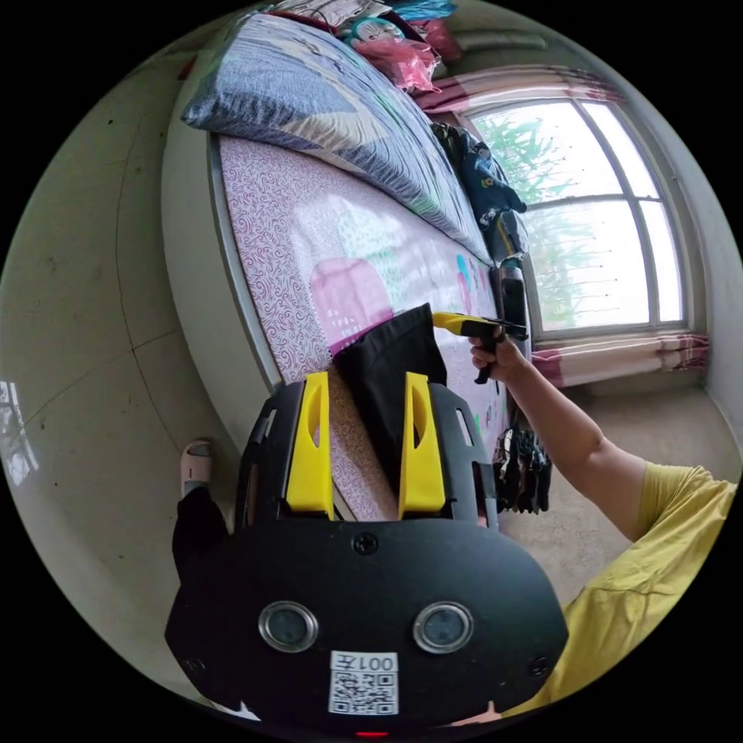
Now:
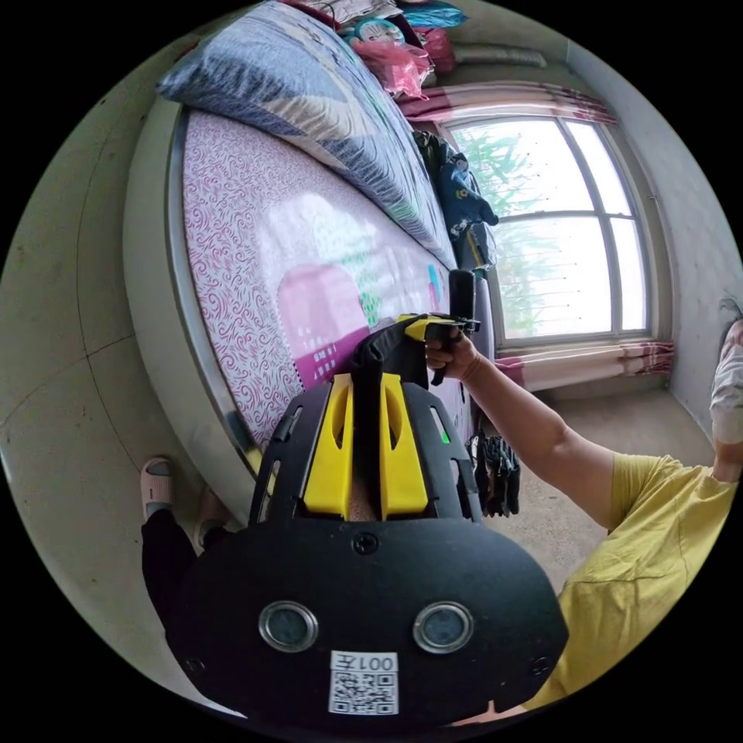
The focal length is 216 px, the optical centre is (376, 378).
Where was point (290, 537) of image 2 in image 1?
on the gripper
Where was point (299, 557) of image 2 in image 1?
on the gripper
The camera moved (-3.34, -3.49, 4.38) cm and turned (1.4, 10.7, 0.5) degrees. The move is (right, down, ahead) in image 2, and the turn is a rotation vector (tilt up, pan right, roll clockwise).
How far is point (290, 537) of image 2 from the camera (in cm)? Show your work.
Same point in image 1: it moves with the camera, so can't triangulate
Depth ≈ 4.6 cm
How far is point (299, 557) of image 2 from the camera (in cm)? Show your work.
Same point in image 1: it moves with the camera, so can't triangulate
Depth ≈ 4.1 cm
